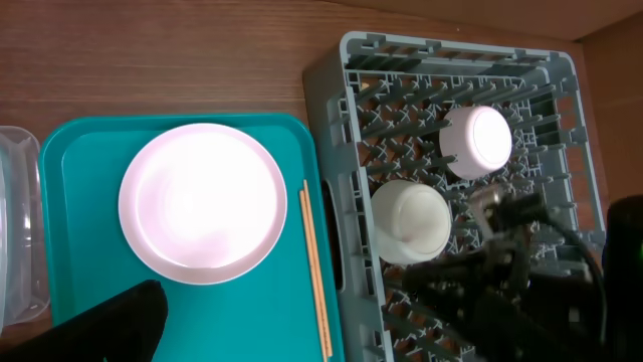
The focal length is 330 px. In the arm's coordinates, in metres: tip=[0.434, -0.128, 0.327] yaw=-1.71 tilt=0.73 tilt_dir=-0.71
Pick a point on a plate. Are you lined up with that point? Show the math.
Plate: at (204, 204)
Spot straight below the gripper: (202, 244)
Gap right in the image ≈ 0.000 m
Gap up in the image ≈ 0.046 m
Image right, in the arm's axes = (cos(yaw), sin(yaw)) = (cos(-1.71), sin(-1.71)) = (-0.139, -0.990)
Image up, in the arm's axes = (-sin(yaw), cos(yaw)) = (0.990, -0.139)
Move = gap right × image right + gap up × image up = 0.000 × (-0.139, -0.990) + 0.046 × (0.990, -0.139) = (0.046, -0.006) m
Goal = tip + move = (0.434, -0.128) + (0.046, -0.006) = (0.480, -0.134) m
Length of the move = √(0.046² + (-0.006)²) = 0.046 m
Lined up (within 0.02 m)? 0.046 ≥ 0.02, so no
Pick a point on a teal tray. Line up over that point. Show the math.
Teal tray: at (244, 320)
Spot straight below the gripper: (202, 244)
Gap right in the image ≈ 0.054 m
Gap up in the image ≈ -0.093 m
Image right, in the arm's axes = (cos(yaw), sin(yaw)) = (cos(-1.71), sin(-1.71)) = (-0.139, -0.990)
Image up, in the arm's axes = (-sin(yaw), cos(yaw)) = (0.990, -0.139)
Move = gap right × image right + gap up × image up = 0.054 × (-0.139, -0.990) + (-0.093) × (0.990, -0.139) = (-0.100, -0.041) m
Goal = tip + move = (0.434, -0.128) + (-0.100, -0.041) = (0.334, -0.169) m
Length of the move = √((-0.100)² + (-0.041)²) = 0.108 m
Already lined up (within 0.02 m)? 0.108 ≥ 0.02, so no
